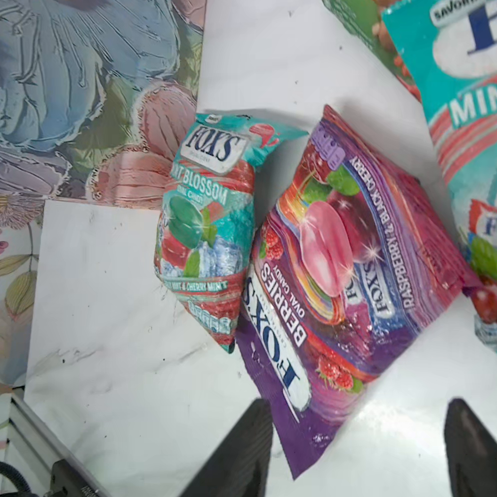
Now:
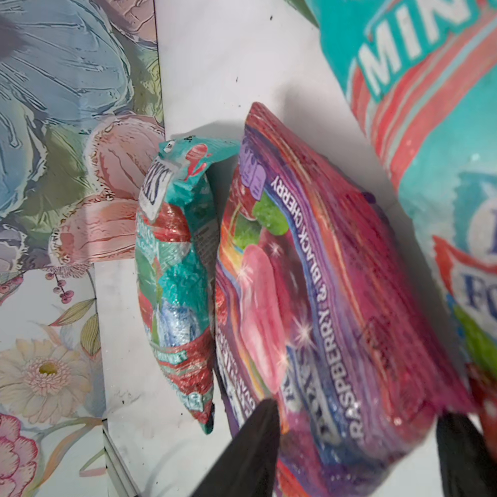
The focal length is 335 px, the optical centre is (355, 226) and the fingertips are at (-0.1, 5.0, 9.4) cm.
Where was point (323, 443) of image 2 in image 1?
[377, 319]
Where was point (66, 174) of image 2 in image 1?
[116, 121]
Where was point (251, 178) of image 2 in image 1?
[330, 154]
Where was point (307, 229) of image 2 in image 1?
[379, 191]
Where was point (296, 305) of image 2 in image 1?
[365, 237]
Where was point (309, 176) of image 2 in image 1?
[377, 160]
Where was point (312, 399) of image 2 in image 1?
[375, 291]
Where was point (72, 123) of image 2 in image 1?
[129, 78]
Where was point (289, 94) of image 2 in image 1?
[348, 104]
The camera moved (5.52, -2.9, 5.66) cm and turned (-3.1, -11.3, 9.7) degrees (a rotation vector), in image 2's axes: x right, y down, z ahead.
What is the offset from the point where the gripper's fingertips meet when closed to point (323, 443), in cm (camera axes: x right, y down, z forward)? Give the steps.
Same point in image 1: (377, 319)
Lens distortion: small
With the camera's turn undone = (377, 319) rotated by (3.1, 11.3, -9.7) degrees = (459, 292)
Shift in y = 292 - 443 = -151 px
Pixels from centre = 292 - 226 = 66 px
Depth = (focal length · move down - pixels from centre · move ahead) / shift = (335 · (-2.9) - 66 · 5.66) / (-151) = (-971.5 - 373.56) / (-151) = -1345.06 / (-151) = 8.9 cm
Right of the camera ≈ -0.8 cm
Down from the camera ≈ 5.4 cm
From the fingertips = (right, down, depth) - fingertips = (-0.8, 5.4, 8.9) - (-0.1, 5.0, 9.4) = (-0.7, 0.4, -0.5) cm
Would the fingertips close on that exact spot? yes
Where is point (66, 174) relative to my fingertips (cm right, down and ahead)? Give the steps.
Same point in image 1: (116, 121)
Lens distortion: small
With the camera's turn undone = (116, 121) rotated by (3.1, 11.3, -9.7) degrees = (188, 147)
Shift in x = 188 - 66 = 122 px
Pixels from centre = 188 - 355 = -167 px
Depth = (focal length · move right - pixels from centre · move ahead) / shift = (335 · 5.52 - (-167) · 5.66) / 122 = (1849.2 - (-945.22)) / 122 = 2794.42 / 122 = 22.9 cm
Right of the camera ≈ -19.7 cm
Down from the camera ≈ -3.3 cm
From the fingertips = (right, down, depth) - fingertips = (-19.7, -3.3, 22.9) - (-0.1, 5.0, 9.4) = (-19.6, -8.3, 13.5) cm
Would the fingertips close on that exact spot? no
